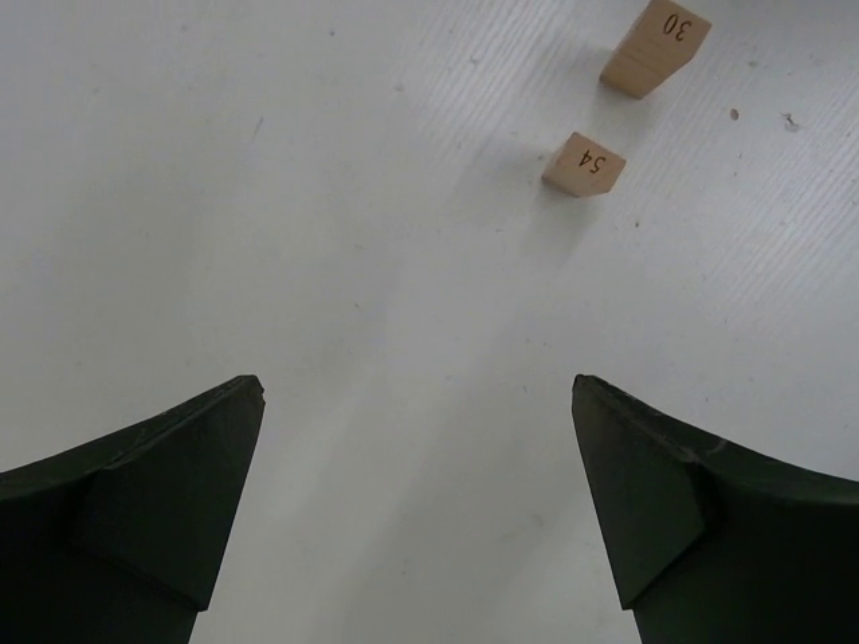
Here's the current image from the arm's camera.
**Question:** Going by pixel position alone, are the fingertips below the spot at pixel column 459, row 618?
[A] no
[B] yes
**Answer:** A

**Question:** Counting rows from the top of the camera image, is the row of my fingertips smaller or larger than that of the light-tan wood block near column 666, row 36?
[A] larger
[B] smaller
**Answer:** A

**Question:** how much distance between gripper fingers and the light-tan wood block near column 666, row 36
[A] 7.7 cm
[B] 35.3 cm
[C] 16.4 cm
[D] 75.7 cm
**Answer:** C

